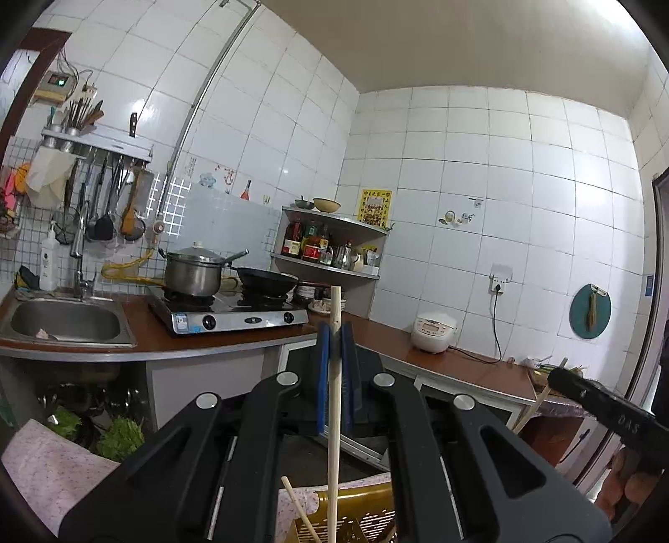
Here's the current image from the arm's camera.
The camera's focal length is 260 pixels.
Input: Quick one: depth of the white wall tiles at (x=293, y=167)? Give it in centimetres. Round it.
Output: 169 centimetres
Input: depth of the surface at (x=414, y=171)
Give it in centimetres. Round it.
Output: 175 centimetres
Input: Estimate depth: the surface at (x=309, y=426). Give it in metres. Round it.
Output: 0.07 metres
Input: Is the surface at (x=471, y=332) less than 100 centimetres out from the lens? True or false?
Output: false
